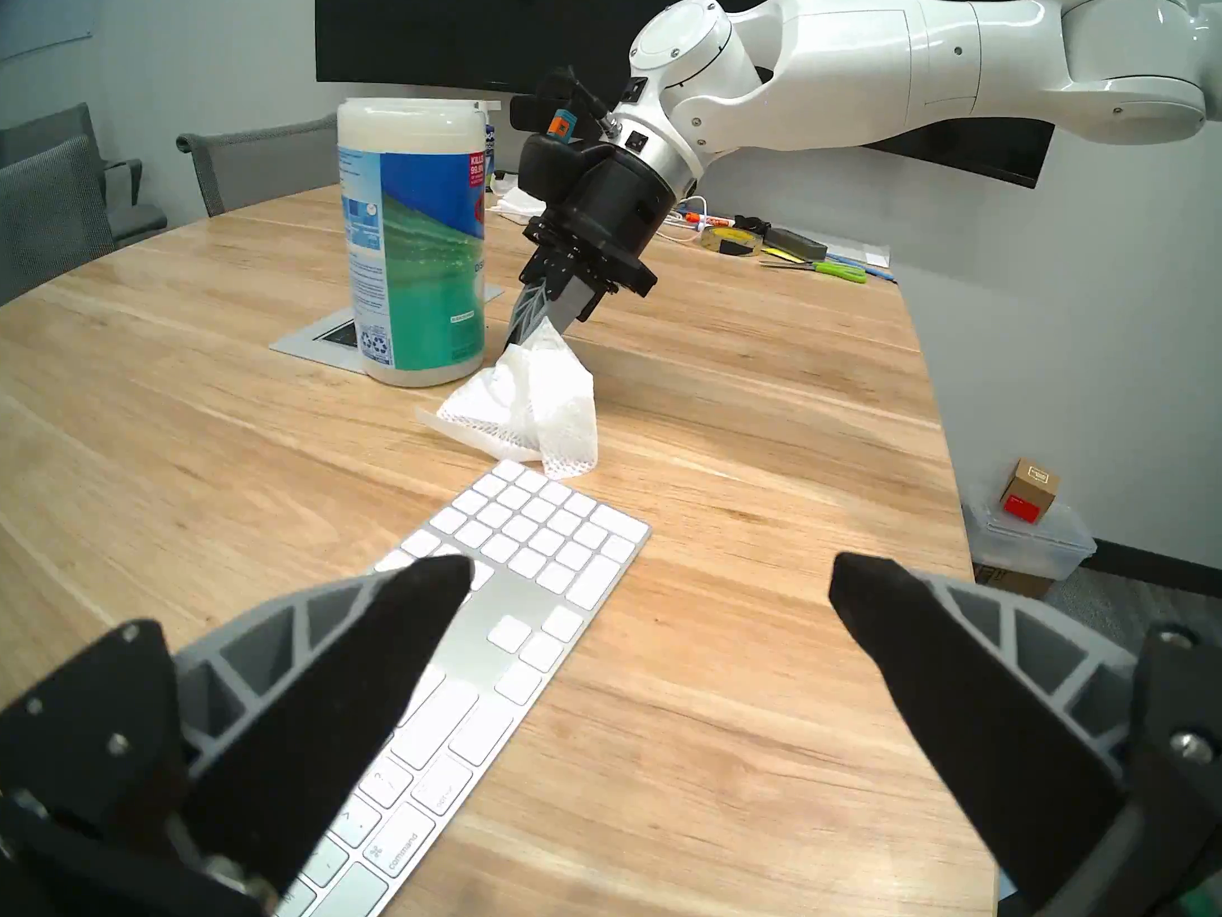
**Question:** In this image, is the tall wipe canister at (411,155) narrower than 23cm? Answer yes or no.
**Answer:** Yes

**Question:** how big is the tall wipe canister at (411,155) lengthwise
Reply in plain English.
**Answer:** That's around 21.3cm.

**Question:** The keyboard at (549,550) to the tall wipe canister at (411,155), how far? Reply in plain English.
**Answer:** They're about 27.5cm apart.

